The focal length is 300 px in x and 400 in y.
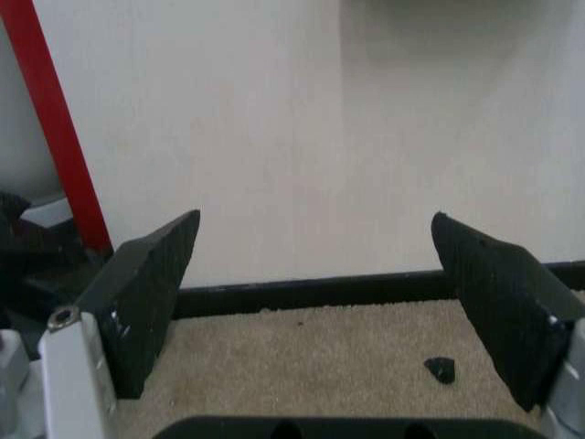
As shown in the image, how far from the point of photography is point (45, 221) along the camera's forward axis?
2.428 feet

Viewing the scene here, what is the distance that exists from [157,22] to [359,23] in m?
0.28

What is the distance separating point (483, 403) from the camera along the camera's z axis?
43.7 cm

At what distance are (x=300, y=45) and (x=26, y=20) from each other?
0.50 m

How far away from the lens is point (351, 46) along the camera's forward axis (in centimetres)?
41.2

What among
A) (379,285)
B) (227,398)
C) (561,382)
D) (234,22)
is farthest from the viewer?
(379,285)

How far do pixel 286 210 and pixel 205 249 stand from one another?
16.2 centimetres

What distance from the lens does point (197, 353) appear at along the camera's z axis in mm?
536

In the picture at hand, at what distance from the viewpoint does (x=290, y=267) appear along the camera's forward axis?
561 mm

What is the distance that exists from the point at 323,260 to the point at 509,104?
0.35 metres

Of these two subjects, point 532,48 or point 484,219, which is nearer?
point 532,48

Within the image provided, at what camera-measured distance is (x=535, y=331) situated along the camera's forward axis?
0.07 m

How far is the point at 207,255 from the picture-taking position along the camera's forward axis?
1.801 ft

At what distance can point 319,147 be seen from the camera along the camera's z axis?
46.9 centimetres

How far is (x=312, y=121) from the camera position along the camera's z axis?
17.82 inches

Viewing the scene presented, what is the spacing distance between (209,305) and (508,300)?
22.07 inches

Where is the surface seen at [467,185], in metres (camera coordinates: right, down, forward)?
(0.298, -0.046, 0.497)

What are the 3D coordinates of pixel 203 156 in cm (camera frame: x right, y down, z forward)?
(-14.1, -7.8, 47.4)

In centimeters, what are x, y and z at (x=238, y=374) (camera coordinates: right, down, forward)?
(-9.0, 19.4, 50.2)

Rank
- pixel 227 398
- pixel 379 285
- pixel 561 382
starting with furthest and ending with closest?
1. pixel 379 285
2. pixel 227 398
3. pixel 561 382

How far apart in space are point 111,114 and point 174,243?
43.4 centimetres
